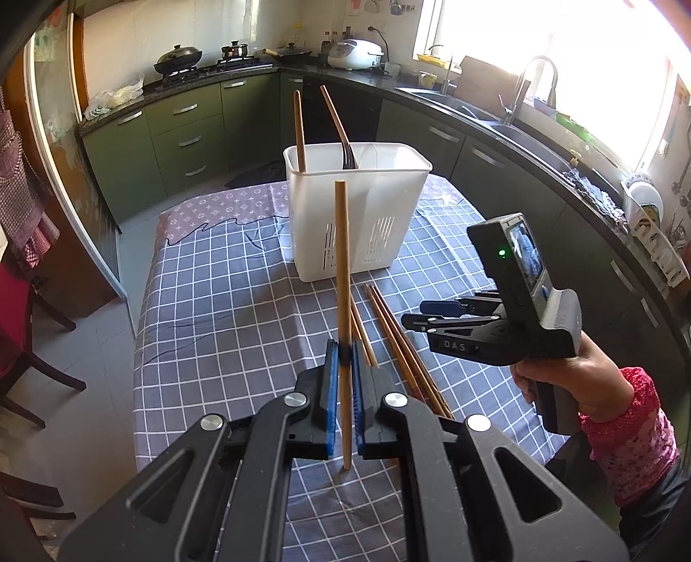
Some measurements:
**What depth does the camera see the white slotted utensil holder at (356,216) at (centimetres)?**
26.9 cm

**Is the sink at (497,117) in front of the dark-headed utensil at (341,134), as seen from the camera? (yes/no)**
No

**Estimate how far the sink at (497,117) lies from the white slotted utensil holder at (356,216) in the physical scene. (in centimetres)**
125.2 cm

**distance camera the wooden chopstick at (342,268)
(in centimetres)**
12.1 cm

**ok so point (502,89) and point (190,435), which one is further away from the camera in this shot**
Point (502,89)

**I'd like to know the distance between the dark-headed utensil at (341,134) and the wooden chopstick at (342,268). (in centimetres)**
19.1 cm

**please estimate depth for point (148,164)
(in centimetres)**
116.2 cm

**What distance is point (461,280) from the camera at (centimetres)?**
36.8 cm

